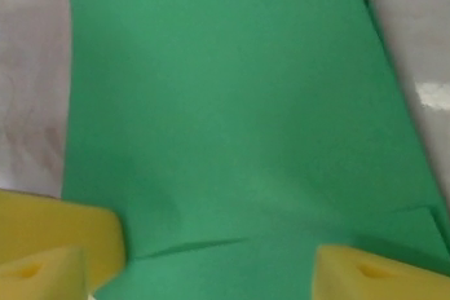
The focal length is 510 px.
Looking at the wrist feed, should the fingers be moved up or down to point at the green paper located at 239,111?
up
what sideways move puts the gripper in line with the green paper located at 239,111? In mm, please. Just the number. Positive means right.
+9
Looking down the gripper's axis, how far ahead of the tips is the green paper located at 239,111? In mm, please. Just the number.
33
